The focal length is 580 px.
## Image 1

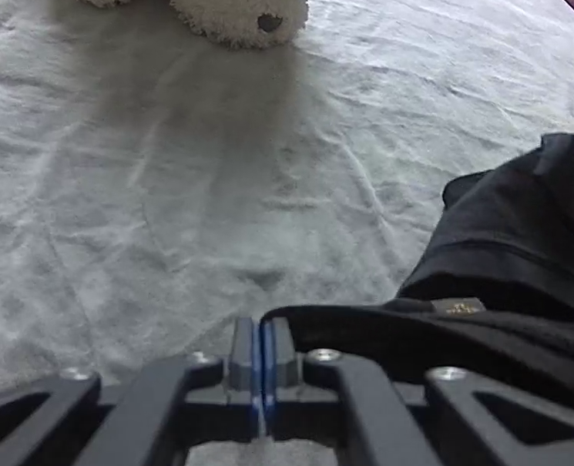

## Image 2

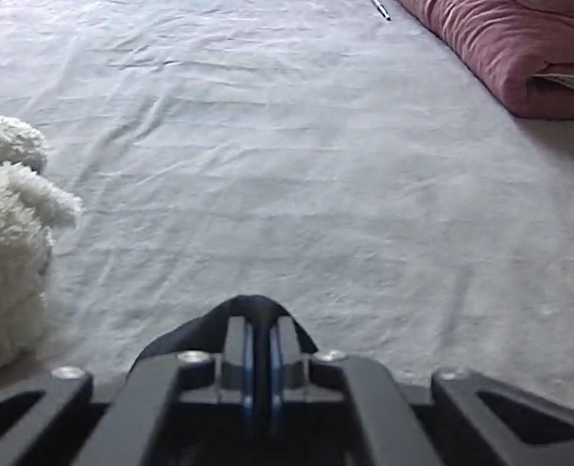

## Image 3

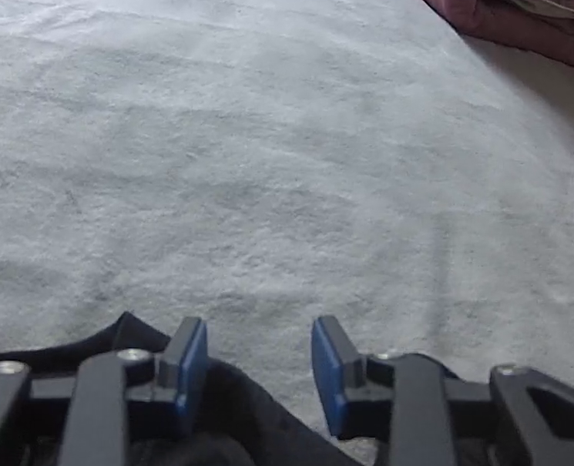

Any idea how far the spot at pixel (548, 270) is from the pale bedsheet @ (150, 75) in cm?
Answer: 24.7 cm.
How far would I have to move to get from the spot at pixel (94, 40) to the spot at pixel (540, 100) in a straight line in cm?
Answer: 39.0 cm.
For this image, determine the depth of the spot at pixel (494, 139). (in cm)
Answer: 38.3 cm.
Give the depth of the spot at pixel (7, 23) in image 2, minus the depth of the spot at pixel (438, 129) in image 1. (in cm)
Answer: 48.8 cm.
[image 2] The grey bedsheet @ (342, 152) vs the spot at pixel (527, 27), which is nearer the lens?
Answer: The grey bedsheet @ (342, 152).
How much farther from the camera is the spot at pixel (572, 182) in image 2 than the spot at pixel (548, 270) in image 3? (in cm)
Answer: 29.6 cm.
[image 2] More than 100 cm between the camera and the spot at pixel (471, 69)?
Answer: No.
